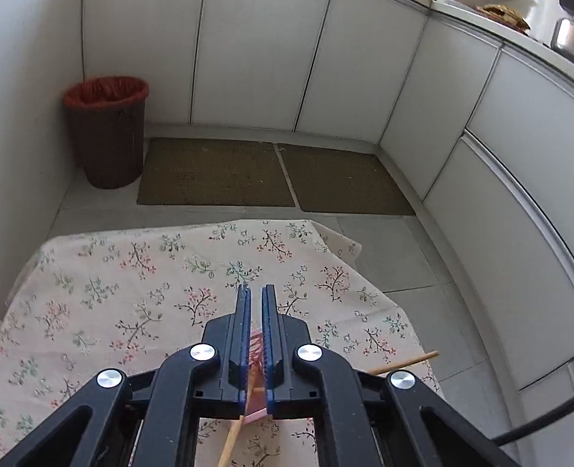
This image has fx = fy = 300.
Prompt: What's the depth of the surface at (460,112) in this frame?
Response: 0.790 m or so.

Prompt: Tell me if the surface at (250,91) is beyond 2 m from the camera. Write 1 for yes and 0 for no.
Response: 0

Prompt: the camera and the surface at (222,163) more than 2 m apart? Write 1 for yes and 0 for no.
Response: 0

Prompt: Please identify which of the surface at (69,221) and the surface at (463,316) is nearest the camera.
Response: It looks like the surface at (69,221) is nearer.

